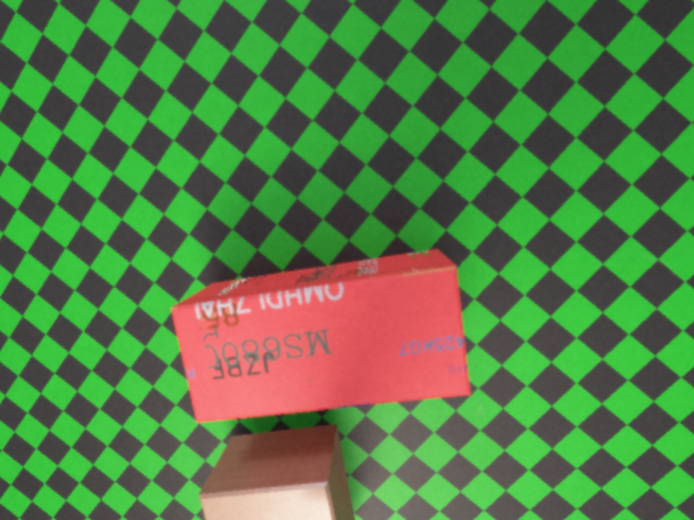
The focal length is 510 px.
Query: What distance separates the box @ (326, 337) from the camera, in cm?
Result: 12.0
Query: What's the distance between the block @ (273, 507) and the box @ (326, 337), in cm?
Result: 4.9
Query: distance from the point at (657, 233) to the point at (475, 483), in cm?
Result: 9.0
